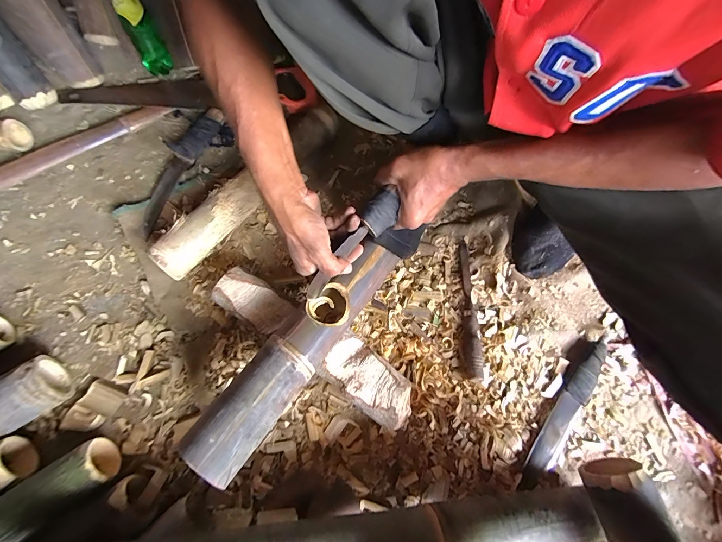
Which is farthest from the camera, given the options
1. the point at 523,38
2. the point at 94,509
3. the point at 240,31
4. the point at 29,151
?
the point at 29,151

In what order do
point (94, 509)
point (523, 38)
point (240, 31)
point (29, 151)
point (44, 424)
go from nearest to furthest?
point (523, 38) < point (240, 31) < point (94, 509) < point (44, 424) < point (29, 151)

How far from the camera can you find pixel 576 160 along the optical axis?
29.2cm

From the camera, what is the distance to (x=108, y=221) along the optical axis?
57.9 cm

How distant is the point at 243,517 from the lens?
1.341 ft

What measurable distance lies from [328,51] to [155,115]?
0.592m

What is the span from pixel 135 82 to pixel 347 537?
89.9 centimetres

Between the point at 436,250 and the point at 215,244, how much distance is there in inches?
15.09

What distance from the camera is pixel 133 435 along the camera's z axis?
0.453 metres

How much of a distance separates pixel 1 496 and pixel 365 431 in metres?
0.442

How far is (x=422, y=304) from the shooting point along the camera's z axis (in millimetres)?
534

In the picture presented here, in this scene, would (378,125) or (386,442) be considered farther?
(386,442)

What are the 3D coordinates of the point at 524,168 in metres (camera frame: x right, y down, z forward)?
(0.164, -0.103, 0.322)

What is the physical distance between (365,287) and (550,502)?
35.5cm

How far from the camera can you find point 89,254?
551 mm

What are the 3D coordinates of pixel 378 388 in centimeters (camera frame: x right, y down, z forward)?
(2.4, 16.2, 44.0)

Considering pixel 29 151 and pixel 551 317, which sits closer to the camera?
pixel 551 317

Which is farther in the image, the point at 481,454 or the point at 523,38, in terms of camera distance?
the point at 481,454

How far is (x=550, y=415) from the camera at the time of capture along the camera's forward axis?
47.7cm

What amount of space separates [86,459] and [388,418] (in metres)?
0.373

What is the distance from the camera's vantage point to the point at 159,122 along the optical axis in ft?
2.144

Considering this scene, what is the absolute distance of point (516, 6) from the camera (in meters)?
0.189

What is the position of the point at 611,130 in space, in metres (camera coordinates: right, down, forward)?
(0.214, -0.120, 0.274)
